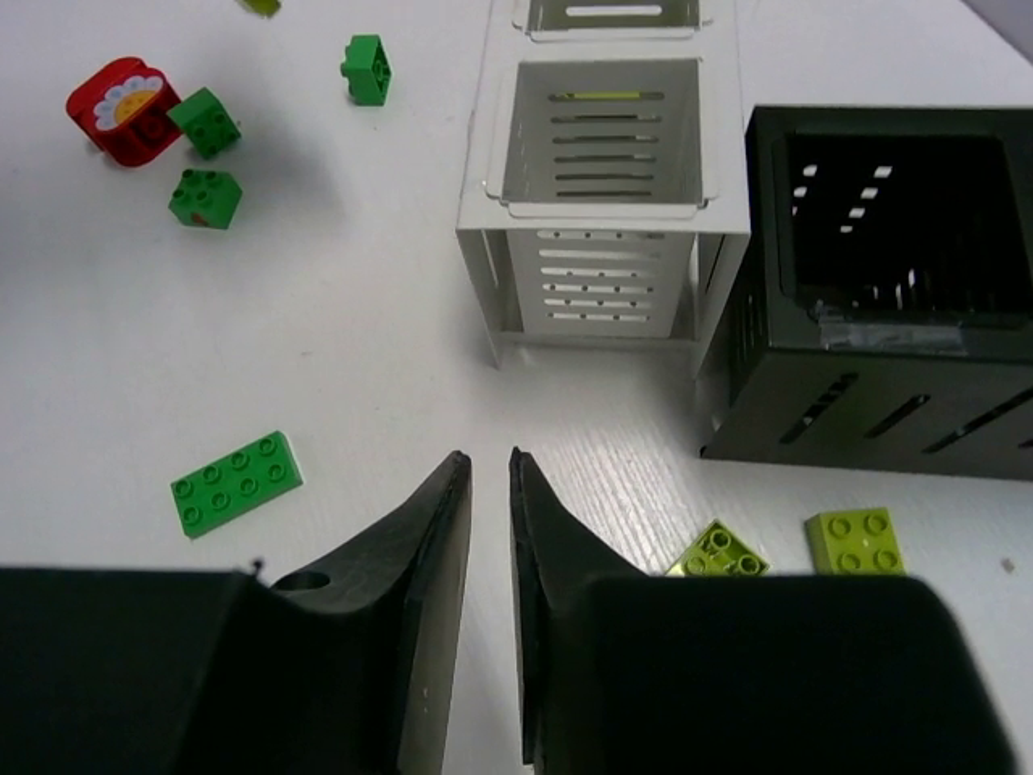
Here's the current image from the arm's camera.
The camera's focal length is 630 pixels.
**Suppose a hand passes sideways just in front of the lens, blocking the square lime lego located at (715, 552) later than the red lego located at (120, 105). From which side, left or right, did it enter? Return JSON.**
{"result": "left"}

**Someone ordered these by distance from the lens, farthest first: the lime green lego located at (851, 541), then the red lego located at (120, 105). Is that wrong or correct? Return JSON.**
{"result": "wrong"}

**If a strip of tape covers one side edge of the picture far enough to hide the red lego located at (120, 105) but not the square lime lego located at (715, 552), which edge is it on: right or left? Return JSON.**
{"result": "left"}

**Which vertical edge of the picture, right or left, is furthest from the lime green lego located at (851, 541)? Return JSON.**
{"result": "left"}

**If you convert top-origin pixel y to y-up coordinates using y' = height - y, which has the larger y', the lime green lego located at (851, 541) or the red lego located at (120, 105)? Return JSON.**
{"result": "the red lego"}

